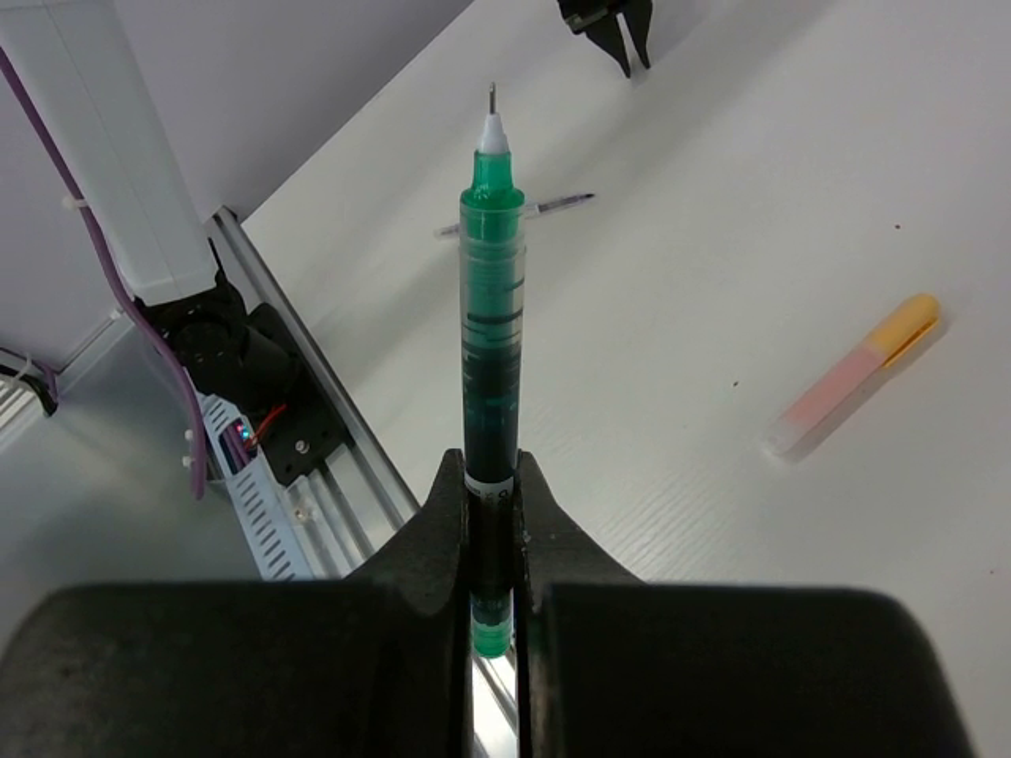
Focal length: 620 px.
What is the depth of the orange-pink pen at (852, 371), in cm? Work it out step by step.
Actual span ≈ 11.9 cm
Opposite edges: (766, 447), (935, 299)
Span in the image = √((935 - 766)² + (447 - 299)²) = 225 px
Distance = focal length · actual span / span in the image = 620 · 11.9 / 225 = 32.8 cm
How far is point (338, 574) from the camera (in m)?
0.442
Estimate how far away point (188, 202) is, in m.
0.390
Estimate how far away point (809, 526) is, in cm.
32.4
